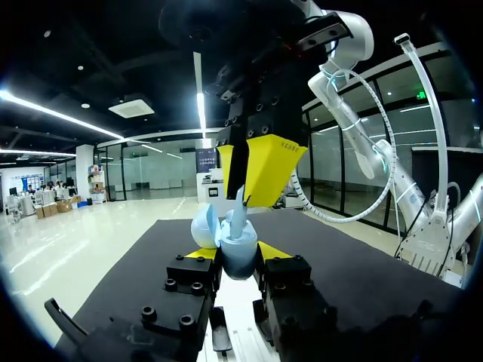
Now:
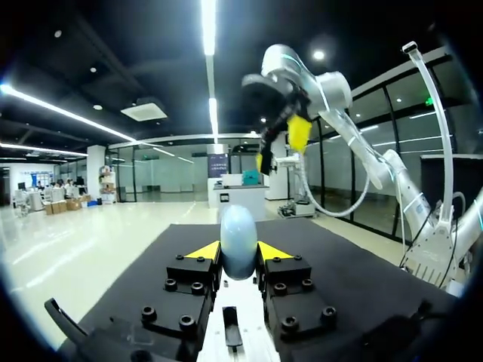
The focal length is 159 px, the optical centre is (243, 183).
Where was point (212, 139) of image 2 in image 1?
[200, 134]
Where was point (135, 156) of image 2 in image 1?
[123, 154]
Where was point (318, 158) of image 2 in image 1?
[307, 151]
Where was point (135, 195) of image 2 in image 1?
[124, 194]
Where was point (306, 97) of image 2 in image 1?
moved
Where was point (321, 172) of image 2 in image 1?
[311, 164]
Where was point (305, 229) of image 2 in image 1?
[298, 222]
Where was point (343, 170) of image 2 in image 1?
[333, 162]
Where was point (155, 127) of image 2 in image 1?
[143, 123]
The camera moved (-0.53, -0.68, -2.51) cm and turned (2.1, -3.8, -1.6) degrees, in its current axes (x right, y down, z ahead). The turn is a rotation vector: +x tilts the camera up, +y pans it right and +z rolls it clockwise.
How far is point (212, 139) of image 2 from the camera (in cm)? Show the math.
Same point in image 1: (200, 134)
Lens distortion: small
With the camera's turn undone = (200, 134) rotated by (-2.1, 3.8, 1.6) degrees = (213, 140)
Shift in x = 213 − 212 = 1 px, too small to triangulate
Estimated depth ≈ 508.9 cm
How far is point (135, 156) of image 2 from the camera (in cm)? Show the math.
Same point in image 1: (123, 154)
Lens distortion: too large to triangulate
Estimated depth ≈ 465.3 cm
